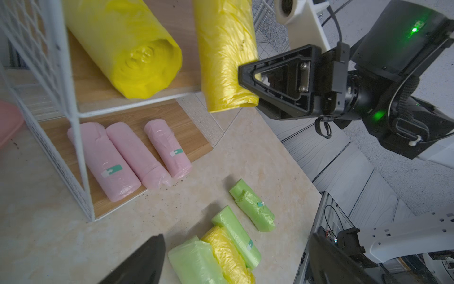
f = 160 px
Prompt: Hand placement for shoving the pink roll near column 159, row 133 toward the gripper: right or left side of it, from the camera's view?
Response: left

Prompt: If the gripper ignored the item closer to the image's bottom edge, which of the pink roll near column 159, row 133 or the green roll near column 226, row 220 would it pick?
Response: the pink roll

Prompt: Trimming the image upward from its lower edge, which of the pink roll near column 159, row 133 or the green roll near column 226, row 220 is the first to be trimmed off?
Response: the green roll

